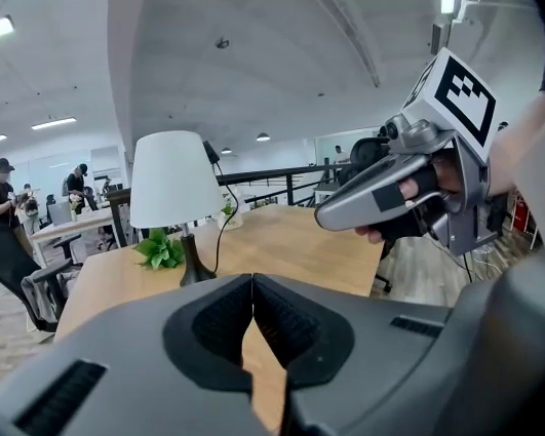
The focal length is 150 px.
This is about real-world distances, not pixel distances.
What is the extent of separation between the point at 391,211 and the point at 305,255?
1.352ft

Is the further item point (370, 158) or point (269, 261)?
point (370, 158)

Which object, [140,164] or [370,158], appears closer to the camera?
[140,164]

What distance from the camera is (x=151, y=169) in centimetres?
21.8

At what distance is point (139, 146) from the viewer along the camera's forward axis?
21.3 centimetres

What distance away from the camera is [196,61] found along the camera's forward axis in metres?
2.083

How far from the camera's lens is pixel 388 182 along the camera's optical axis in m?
0.114

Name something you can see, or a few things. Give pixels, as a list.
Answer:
- green plant (161, 250)
- lamp (172, 185)

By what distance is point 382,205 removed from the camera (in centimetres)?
11.9

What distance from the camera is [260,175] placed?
134.2 cm

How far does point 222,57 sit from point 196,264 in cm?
409.1

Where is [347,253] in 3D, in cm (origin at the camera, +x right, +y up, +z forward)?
(24.4, -11.9, 49.1)

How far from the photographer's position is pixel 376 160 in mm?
862

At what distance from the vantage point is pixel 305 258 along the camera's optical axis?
497 mm

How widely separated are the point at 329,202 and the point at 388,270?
1826mm

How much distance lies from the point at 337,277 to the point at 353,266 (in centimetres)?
7.4

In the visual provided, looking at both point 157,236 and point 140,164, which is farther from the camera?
point 157,236

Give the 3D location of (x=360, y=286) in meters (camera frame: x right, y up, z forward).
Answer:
(0.215, -0.169, 0.349)
